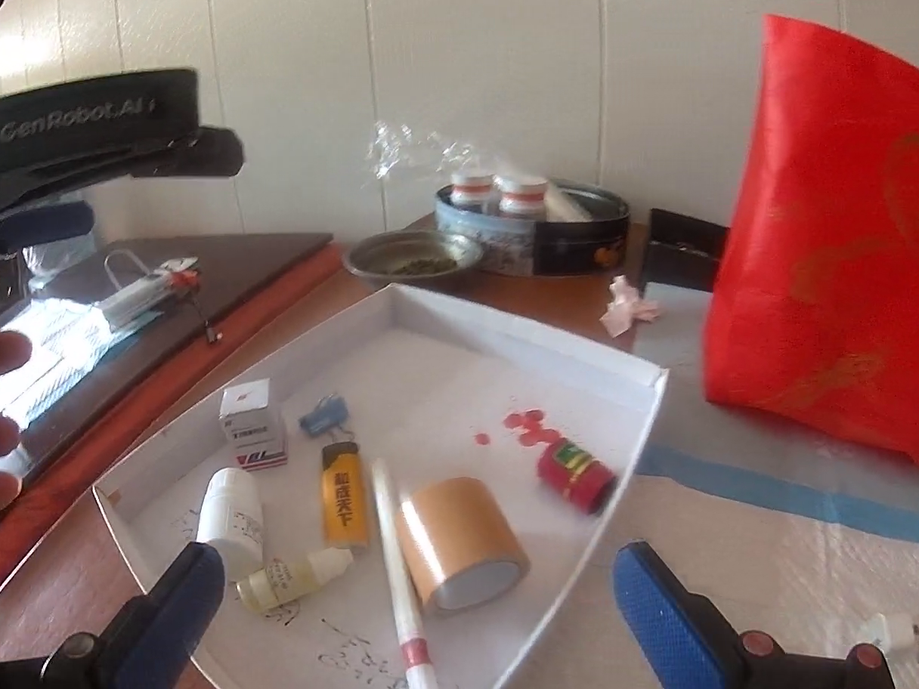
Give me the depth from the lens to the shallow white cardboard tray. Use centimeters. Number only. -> 32.7
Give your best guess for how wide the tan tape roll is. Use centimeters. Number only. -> 5.0
